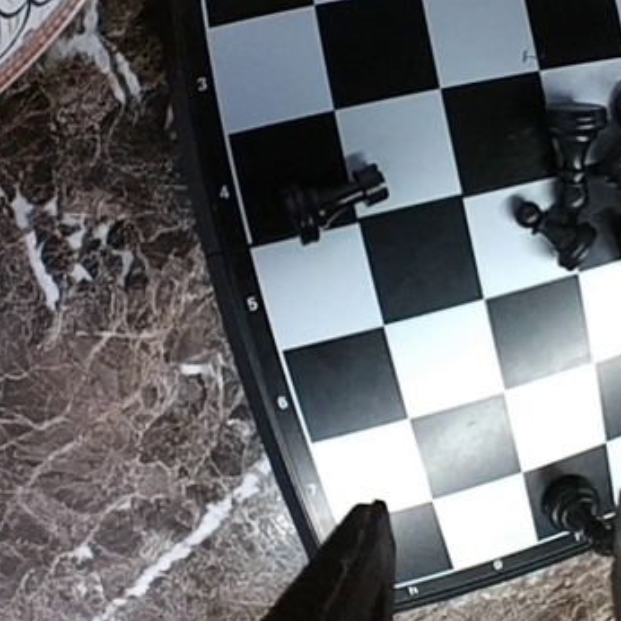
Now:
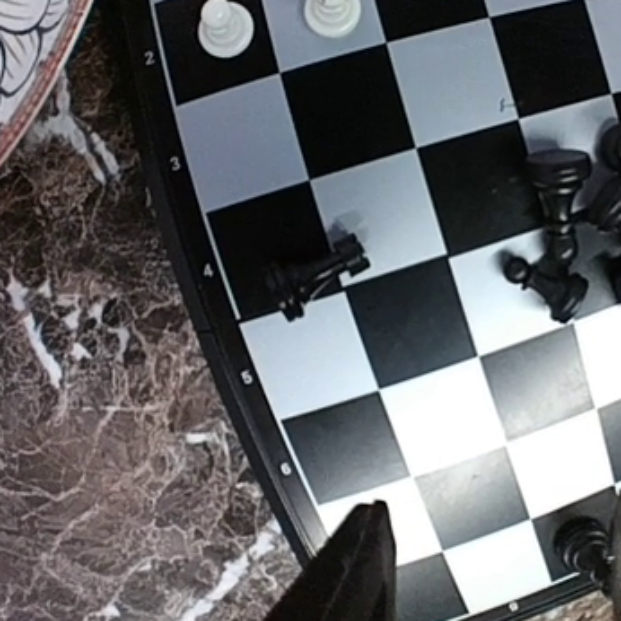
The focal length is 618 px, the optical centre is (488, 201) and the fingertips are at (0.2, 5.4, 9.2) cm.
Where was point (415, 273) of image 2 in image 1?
[429, 211]
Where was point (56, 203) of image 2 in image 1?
[72, 120]
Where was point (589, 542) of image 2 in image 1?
[578, 500]
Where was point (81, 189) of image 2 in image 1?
[100, 108]
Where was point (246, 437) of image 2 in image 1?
[246, 367]
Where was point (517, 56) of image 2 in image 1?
[542, 12]
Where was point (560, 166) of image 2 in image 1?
[579, 113]
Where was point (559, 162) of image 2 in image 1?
[577, 110]
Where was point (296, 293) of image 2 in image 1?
[315, 216]
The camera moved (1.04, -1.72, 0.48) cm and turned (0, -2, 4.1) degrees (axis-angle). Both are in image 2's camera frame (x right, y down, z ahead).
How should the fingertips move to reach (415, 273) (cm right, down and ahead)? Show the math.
In image 1: (429, 211)
Lens distortion: small
With the camera's turn undone = (429, 211) rotated by (0, 2, -4.1) degrees = (452, 214)
Parallax in y = 214 − 273 = -59 px
Pixels from centre = 214 − 201 = 13 px
Depth = (focal length × move down − pixels from centre × move ahead) ÷ parallax = (618 × (-1.72) − 13 × 0.48) ÷ (-59) = (-1062.96 − 6.24) ÷ (-59) = -1069.2 ÷ (-59) = 18.1 cm
Right of the camera = (x − centre x) × depth ÷ focal length = (415 − 488) × 18.1 ÷ 618 = -2.1 cm
Down from the camera = (y − centre y) × depth ÷ focal length = (273 − 201) × 18.1 ÷ 618 = 2.1 cm
From the fingertips = (right, down, depth) − fingertips = (-2.1, 2.1, 18.1) − (0.2, 5.4, 9.2) = (-2.3, -3.3, 8.9) cm
Would the fingertips close on that exact spot? no
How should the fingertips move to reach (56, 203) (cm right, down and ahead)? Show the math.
In image 1: (72, 120)
Lens distortion: too large to triangulate
Estimated depth ≈ 16.4 cm
Right of the camera ≈ -13.8 cm
Down from the camera ≈ 0.1 cm
From the fingertips = (right, down, depth) − fingertips = (-13.8, 0.1, 16.4) − (0.2, 5.4, 9.2) = (-14.0, -5.3, 7.2) cm
Would the fingertips close on that exact spot? no
